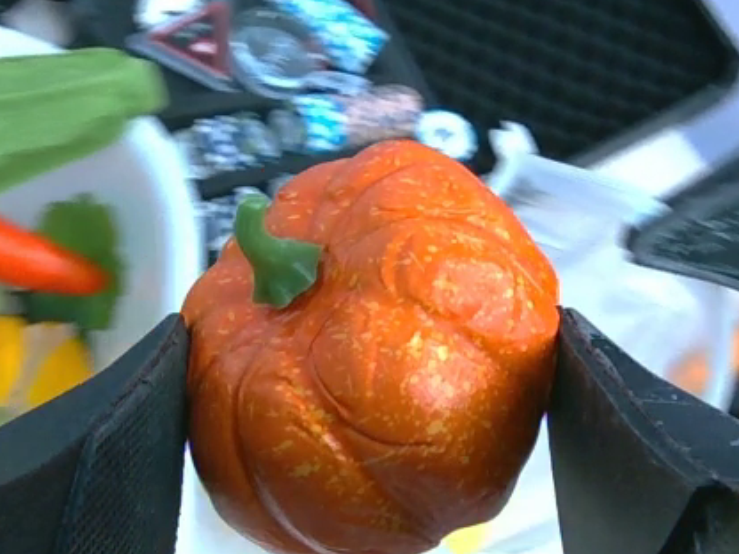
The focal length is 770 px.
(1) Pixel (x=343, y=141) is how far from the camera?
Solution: About 48.5 cm
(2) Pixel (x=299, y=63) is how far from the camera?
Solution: About 48.9 cm
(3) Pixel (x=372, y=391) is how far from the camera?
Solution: About 11.5 cm
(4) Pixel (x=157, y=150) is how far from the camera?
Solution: About 31.5 cm
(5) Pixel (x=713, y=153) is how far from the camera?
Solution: About 83.4 cm
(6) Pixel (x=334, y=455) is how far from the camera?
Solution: About 11.6 cm
